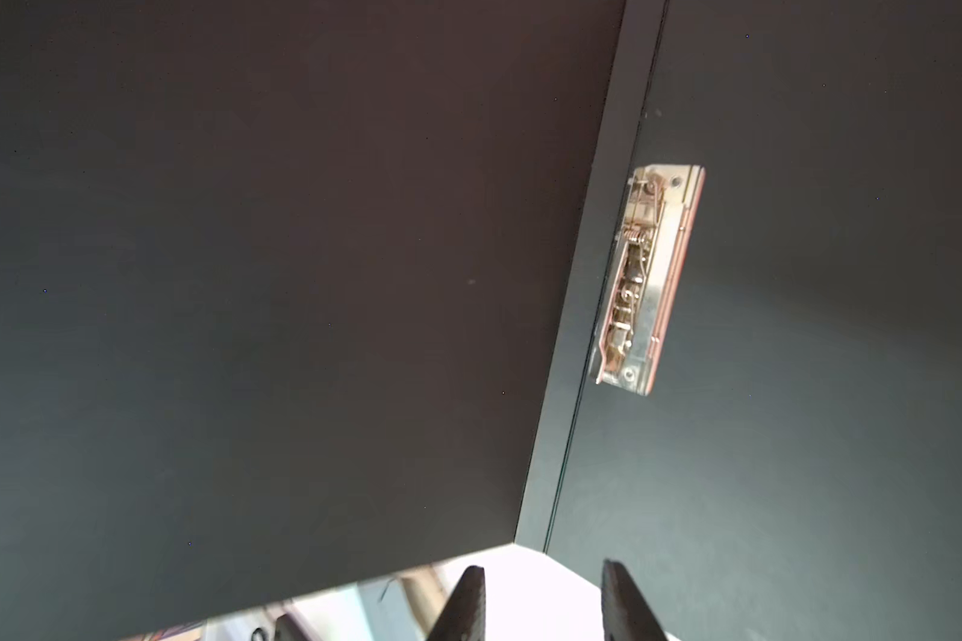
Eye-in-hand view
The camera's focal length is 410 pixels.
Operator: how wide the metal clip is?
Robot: About 0.034 metres.
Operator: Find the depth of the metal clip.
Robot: About 0.194 metres.
